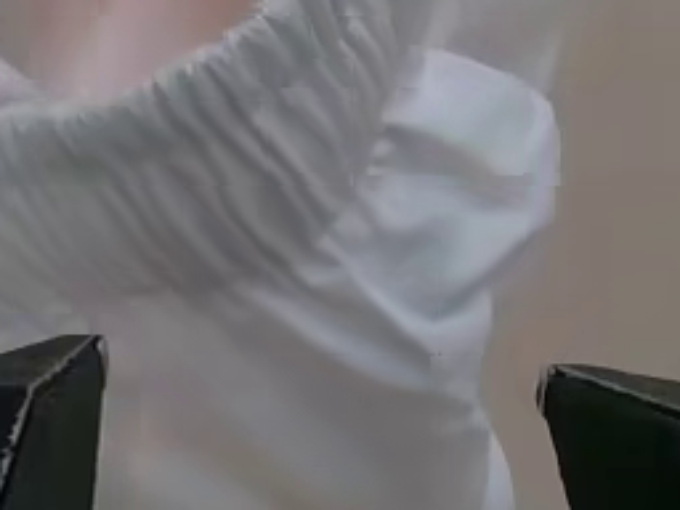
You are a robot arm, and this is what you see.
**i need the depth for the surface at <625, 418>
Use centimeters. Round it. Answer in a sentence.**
The surface at <625, 418> sits 9 centimeters from the camera.

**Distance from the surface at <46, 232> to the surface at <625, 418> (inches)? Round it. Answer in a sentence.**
The Euclidean distance from the surface at <625, 418> to the surface at <46, 232> measures 2 inches.

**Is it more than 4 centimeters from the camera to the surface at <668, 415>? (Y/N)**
Y

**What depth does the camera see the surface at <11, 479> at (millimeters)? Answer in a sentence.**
The surface at <11, 479> appears at a camera distance of 66 millimeters.

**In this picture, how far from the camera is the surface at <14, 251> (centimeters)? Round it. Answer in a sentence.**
Measured from the camera, the surface at <14, 251> is 10 centimeters away.

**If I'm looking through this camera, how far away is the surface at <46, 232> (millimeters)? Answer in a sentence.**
Relative to the camera, the surface at <46, 232> sits at a depth of 101 millimeters.

